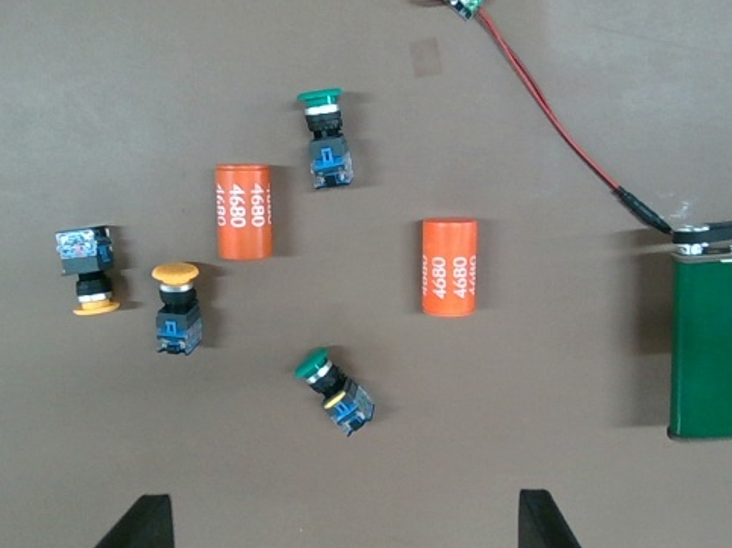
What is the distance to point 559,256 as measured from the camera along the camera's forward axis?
520mm

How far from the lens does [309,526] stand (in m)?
0.594

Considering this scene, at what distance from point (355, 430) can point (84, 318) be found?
0.920 feet

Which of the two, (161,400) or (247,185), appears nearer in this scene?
(247,185)

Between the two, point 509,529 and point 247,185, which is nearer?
point 247,185

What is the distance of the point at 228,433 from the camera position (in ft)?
1.904

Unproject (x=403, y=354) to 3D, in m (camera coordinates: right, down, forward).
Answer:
(0.036, 0.076, 0.550)

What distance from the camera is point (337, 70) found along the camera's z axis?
504 millimetres

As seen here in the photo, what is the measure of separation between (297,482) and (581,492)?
28.0cm

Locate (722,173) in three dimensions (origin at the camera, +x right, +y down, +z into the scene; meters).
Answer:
(0.307, -0.087, 0.493)

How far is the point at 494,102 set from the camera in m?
0.498

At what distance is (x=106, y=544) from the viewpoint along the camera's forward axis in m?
0.124

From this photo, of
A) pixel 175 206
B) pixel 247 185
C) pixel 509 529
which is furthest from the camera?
pixel 509 529

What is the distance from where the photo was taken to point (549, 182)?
508 millimetres

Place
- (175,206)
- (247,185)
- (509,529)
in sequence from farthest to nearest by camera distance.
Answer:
(509,529) → (175,206) → (247,185)

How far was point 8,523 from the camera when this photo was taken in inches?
24.37

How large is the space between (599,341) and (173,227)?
1.328 ft

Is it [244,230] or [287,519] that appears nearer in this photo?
[244,230]

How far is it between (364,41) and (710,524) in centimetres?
56.4

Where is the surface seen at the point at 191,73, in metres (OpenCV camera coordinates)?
(-0.150, -0.173, 0.514)

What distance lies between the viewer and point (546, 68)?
19.25 inches

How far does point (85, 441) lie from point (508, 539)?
0.437 m

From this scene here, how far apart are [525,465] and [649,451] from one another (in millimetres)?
119
